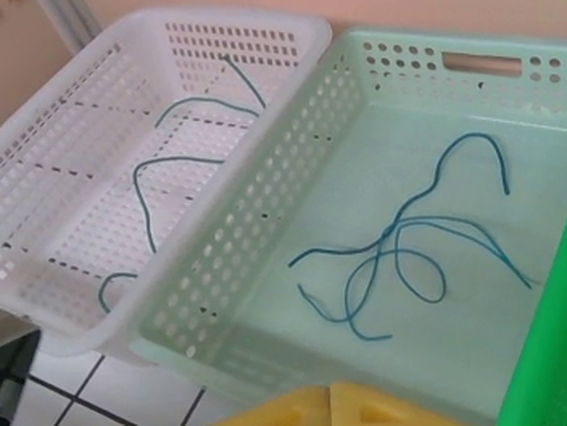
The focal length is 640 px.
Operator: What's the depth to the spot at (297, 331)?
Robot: 0.473 meters
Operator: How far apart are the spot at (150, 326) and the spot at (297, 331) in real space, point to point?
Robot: 0.109 meters
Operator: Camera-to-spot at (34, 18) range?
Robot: 0.844 meters
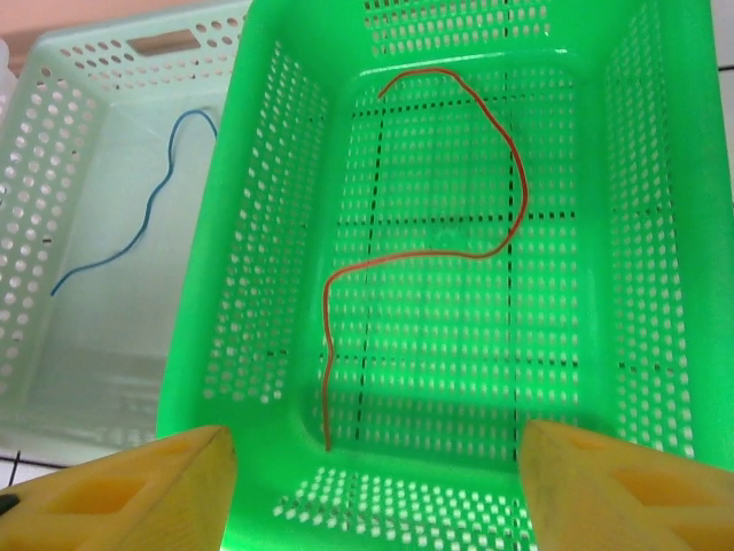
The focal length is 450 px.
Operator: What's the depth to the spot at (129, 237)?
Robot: 0.410 meters
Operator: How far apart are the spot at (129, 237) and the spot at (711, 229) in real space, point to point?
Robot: 0.423 meters
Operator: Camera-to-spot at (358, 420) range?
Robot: 0.302 meters
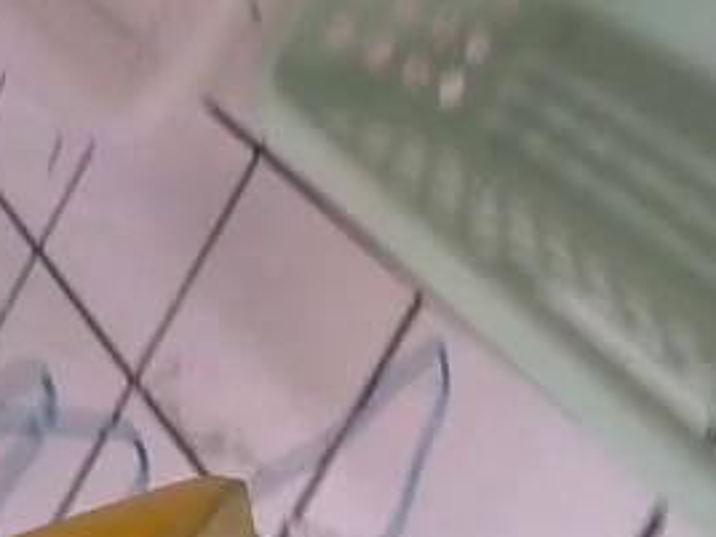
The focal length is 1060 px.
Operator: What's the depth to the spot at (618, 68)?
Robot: 0.288 meters
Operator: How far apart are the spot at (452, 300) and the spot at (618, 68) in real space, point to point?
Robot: 0.111 meters
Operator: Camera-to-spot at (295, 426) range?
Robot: 0.353 meters
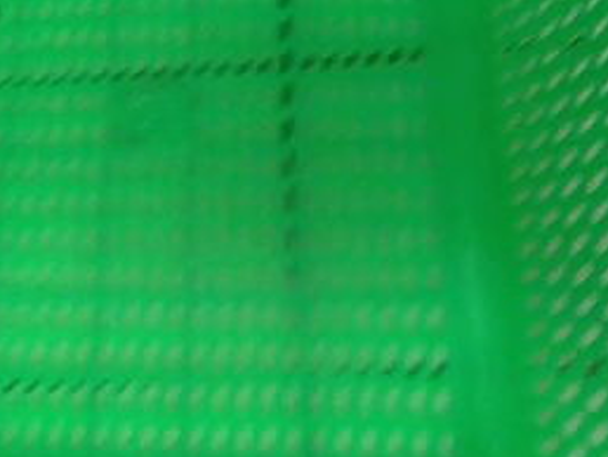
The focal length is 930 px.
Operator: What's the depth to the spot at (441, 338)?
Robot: 0.264 meters
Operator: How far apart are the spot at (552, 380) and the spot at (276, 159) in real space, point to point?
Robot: 0.100 meters
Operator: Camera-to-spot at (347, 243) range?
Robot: 0.275 meters
